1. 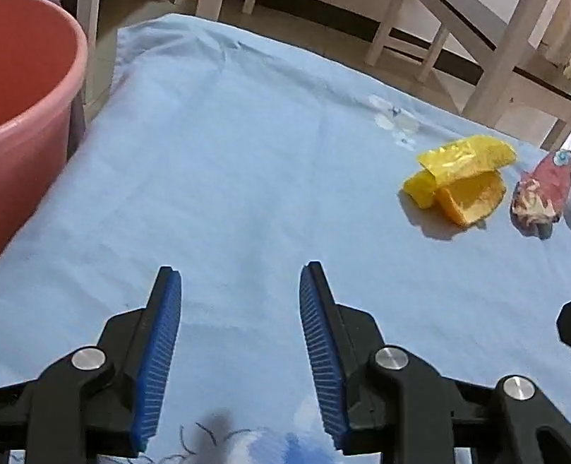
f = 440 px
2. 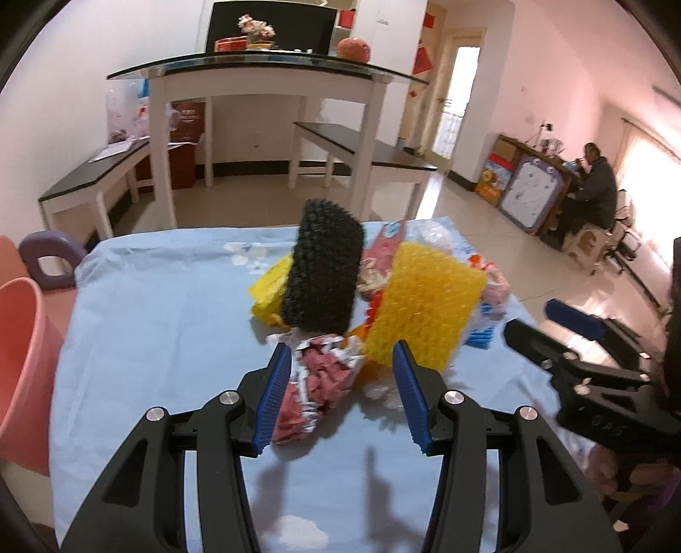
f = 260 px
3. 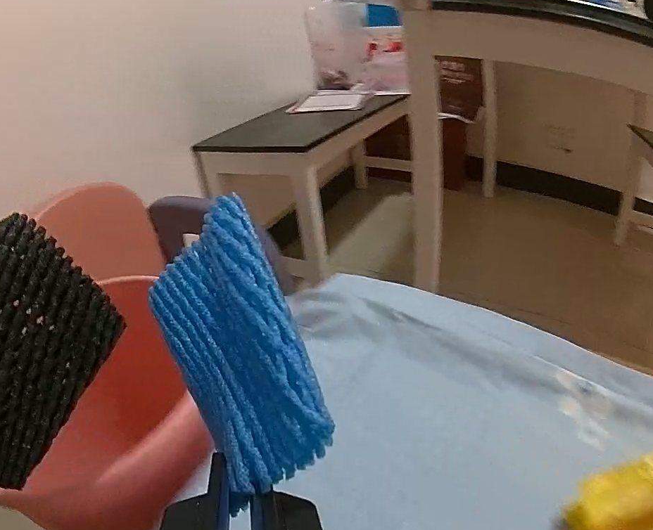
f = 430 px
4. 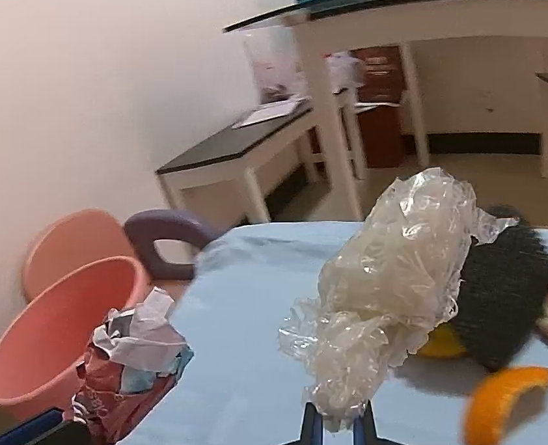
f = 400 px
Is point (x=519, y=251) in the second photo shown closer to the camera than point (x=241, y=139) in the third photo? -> No.
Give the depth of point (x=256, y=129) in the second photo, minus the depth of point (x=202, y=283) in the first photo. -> 131.4 cm.
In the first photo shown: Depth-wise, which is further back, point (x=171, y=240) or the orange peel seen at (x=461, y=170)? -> The orange peel seen at (x=461, y=170).
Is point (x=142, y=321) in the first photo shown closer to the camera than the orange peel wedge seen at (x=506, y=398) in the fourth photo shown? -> Yes.
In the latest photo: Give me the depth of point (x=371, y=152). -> 184.0 cm.
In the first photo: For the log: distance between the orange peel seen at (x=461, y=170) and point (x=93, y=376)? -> 26.1 cm.
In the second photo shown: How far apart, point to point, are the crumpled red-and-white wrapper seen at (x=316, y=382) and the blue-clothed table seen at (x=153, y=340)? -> 14.4 cm.
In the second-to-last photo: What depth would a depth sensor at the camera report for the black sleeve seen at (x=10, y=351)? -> 12.4 cm.
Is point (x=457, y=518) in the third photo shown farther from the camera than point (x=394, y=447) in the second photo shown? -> Yes.
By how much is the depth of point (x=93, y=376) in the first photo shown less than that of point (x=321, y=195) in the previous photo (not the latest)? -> 155.5 cm.
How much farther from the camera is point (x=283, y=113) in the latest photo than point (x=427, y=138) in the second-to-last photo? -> 64.1 cm.
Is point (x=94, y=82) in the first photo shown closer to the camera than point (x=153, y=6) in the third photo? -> No.
